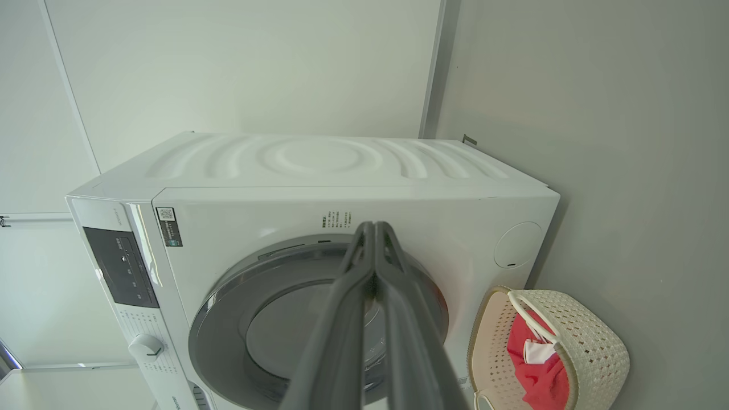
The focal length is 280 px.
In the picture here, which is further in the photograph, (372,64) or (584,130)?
(372,64)

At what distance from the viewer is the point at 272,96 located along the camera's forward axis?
2.547 ft

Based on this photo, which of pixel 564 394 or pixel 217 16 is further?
pixel 217 16

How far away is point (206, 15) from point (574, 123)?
0.802 m

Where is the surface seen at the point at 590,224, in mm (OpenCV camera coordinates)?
(324, 29, 390)

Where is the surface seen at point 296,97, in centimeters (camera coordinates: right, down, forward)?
(-18.9, -30.5, 79.4)

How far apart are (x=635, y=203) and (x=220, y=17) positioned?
872mm

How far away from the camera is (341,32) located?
76.4 cm

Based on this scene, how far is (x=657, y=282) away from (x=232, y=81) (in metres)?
0.889

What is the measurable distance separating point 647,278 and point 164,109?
0.997 metres

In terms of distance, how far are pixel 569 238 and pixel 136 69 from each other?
991 mm

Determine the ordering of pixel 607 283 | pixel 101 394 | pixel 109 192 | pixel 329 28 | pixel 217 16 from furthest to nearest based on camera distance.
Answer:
pixel 101 394
pixel 329 28
pixel 217 16
pixel 607 283
pixel 109 192

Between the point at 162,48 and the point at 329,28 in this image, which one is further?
the point at 329,28

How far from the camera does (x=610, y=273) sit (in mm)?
365

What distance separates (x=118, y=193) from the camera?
29.7 centimetres

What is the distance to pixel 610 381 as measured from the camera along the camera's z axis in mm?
335

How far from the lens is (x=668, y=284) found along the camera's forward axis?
0.291 metres

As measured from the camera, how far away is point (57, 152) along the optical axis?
0.704 metres

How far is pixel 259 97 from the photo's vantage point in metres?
0.764

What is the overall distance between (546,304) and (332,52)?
2.529ft

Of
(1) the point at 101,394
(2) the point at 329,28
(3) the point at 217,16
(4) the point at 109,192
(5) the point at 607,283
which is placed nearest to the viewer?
(4) the point at 109,192

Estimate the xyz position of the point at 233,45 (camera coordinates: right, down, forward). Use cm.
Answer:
(-32.0, -39.2, 68.0)

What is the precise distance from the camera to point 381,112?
0.857m
